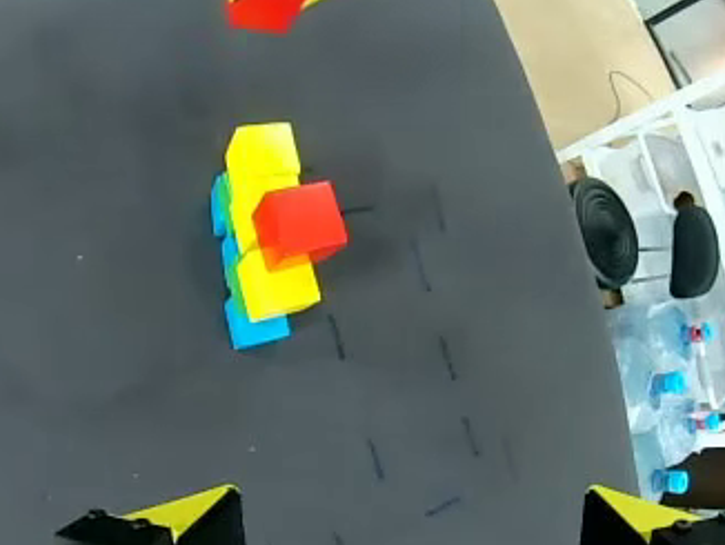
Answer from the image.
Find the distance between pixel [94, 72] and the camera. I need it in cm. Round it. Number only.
28
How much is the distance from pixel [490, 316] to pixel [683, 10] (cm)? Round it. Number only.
337
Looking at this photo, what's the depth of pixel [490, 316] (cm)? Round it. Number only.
38
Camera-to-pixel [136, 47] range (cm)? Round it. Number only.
30
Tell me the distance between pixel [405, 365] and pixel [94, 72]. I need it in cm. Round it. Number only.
32
